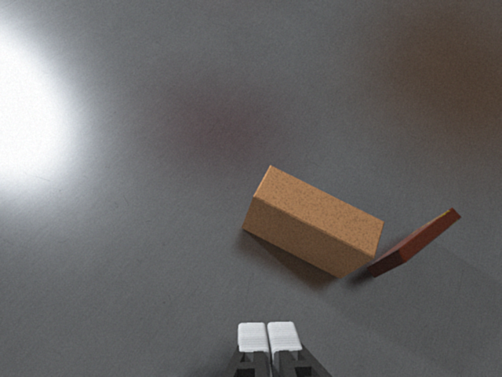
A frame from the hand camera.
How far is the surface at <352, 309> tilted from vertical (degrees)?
90
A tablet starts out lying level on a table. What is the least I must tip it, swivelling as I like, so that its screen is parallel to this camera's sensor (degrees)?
30
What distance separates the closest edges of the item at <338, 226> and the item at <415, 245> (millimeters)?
14
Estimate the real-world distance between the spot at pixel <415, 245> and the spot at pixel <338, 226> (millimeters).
51
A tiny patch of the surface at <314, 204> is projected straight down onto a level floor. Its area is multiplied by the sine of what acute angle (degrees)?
90
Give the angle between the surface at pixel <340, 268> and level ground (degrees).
90
